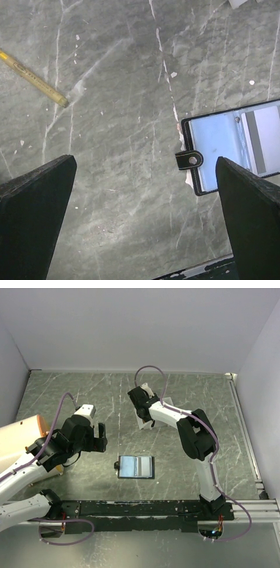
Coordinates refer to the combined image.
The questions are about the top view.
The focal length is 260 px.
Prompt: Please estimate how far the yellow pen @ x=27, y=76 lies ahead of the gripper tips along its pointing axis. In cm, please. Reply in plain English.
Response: The axial distance from the jaws to the yellow pen @ x=27, y=76 is 16 cm.

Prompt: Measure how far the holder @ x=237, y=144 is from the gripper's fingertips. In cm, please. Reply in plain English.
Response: The distance separating the holder @ x=237, y=144 from the fingertips is 22 cm.

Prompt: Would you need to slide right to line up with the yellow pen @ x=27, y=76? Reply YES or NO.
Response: NO

